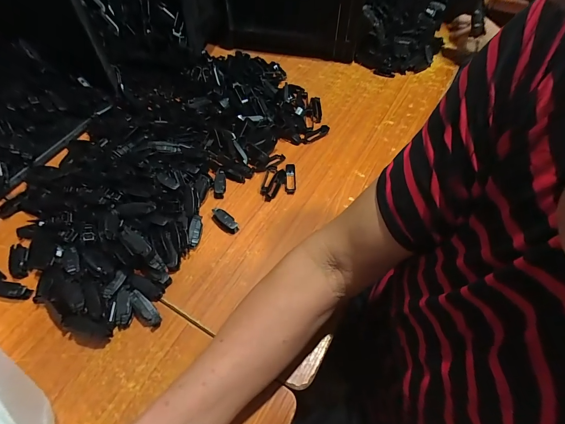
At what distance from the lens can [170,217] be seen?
1.412ft

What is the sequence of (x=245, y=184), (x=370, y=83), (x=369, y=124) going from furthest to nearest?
1. (x=370, y=83)
2. (x=369, y=124)
3. (x=245, y=184)

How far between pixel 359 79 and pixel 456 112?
0.515 meters

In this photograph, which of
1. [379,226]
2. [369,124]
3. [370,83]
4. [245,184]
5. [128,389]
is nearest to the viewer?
[379,226]

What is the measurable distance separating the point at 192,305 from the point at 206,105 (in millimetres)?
360

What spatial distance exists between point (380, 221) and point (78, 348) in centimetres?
37.3

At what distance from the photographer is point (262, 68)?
64.2 cm

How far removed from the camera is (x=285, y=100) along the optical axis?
0.598 metres

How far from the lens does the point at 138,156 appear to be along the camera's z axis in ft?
1.444

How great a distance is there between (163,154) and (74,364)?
11.68 inches

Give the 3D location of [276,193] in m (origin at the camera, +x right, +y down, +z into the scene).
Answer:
(-0.010, -0.029, 0.485)

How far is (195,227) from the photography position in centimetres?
43.1

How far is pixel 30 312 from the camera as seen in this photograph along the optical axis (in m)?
0.382

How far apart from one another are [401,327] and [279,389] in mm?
151

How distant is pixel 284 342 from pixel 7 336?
34.0cm

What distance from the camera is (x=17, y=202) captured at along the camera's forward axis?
468mm

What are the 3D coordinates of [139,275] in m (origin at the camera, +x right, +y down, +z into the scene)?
(-0.192, 0.085, 0.402)

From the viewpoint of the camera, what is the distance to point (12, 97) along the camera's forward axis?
0.545m

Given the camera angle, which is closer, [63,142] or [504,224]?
[504,224]

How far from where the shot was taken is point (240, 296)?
0.393 metres

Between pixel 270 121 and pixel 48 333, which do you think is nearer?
pixel 48 333

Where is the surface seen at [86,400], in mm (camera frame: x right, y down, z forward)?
(-213, 205, 326)

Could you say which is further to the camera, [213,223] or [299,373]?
[213,223]
